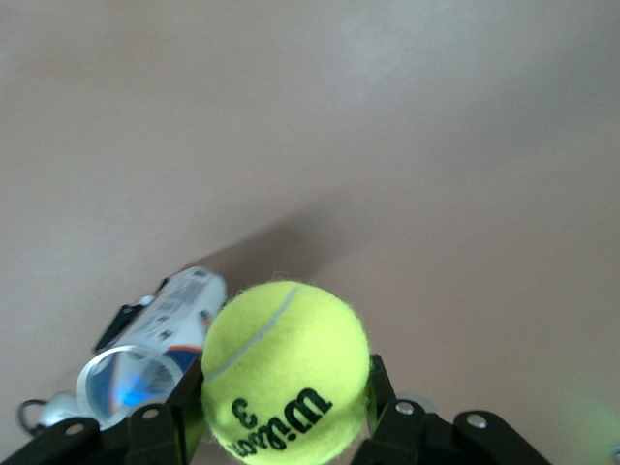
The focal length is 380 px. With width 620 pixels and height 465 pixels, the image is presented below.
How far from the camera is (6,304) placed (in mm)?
471

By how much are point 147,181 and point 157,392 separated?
9.51 inches

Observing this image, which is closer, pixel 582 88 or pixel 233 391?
pixel 233 391

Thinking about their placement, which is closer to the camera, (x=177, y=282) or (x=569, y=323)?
(x=177, y=282)

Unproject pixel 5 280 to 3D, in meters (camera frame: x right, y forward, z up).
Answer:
(-0.383, 0.464, -0.058)

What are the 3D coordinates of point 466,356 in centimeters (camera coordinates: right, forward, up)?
(20.8, 50.3, -16.6)

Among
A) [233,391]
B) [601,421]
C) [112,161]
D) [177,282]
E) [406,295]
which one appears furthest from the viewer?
[601,421]

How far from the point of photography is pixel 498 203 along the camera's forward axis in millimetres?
453

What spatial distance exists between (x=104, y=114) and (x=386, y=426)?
0.45 metres

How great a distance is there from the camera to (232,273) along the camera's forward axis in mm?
469

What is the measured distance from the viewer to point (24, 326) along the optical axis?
0.48 meters

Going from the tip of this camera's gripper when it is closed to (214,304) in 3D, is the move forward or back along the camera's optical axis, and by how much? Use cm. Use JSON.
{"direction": "forward", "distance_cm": 23.2}

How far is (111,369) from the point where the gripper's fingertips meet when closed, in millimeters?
222

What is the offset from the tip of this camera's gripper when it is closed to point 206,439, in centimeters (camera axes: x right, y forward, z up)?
(-13.5, 34.9, -22.3)

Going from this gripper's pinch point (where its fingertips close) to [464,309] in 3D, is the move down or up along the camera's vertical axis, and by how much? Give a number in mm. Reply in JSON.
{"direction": "down", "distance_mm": 39}

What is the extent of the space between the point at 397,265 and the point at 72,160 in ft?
1.34

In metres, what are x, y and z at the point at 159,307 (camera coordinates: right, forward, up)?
(-0.141, 0.343, -0.068)

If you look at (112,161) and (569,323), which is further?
(569,323)

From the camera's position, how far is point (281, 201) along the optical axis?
17.65 inches

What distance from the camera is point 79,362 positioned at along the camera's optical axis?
1.615ft

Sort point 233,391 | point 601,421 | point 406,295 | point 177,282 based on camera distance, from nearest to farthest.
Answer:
point 233,391 → point 177,282 → point 406,295 → point 601,421

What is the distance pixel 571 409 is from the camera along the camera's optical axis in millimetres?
526

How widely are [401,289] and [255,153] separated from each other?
0.810ft

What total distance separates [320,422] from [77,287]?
46.4cm

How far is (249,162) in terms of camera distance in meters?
0.44

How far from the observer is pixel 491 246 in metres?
0.47

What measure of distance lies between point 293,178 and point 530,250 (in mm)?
310
